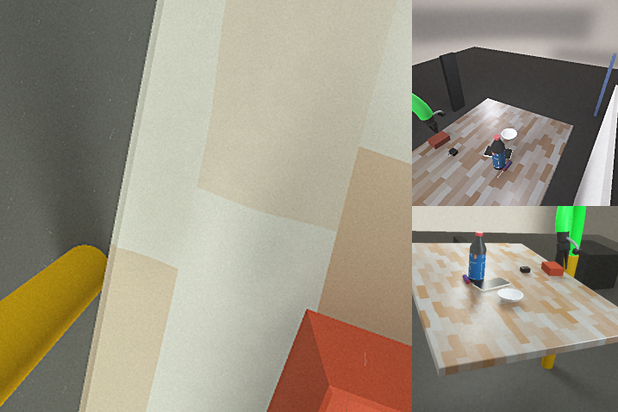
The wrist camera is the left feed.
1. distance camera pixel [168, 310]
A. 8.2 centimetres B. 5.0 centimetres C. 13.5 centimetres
C
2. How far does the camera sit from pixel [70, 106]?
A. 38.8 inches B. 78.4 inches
A
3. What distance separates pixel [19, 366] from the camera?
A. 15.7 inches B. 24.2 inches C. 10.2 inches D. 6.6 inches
B
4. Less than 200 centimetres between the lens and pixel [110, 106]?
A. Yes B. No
A
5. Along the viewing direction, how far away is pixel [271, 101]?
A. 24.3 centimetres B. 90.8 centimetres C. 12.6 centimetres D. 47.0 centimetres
C
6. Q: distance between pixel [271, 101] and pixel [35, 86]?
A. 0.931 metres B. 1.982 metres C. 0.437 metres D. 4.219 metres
A
